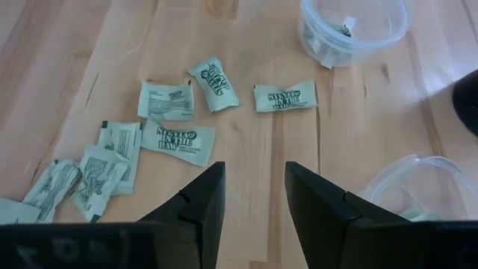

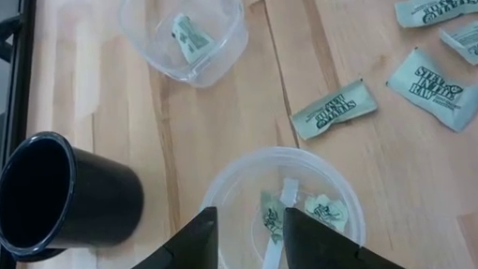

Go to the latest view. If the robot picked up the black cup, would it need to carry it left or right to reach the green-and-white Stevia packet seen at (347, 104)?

right

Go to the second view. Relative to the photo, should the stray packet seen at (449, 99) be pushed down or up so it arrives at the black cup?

down

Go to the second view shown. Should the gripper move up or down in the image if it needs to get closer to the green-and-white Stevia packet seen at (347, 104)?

up

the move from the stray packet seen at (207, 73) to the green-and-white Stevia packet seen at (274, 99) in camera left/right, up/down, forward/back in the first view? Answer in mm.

right by 63, down by 24, forward by 2

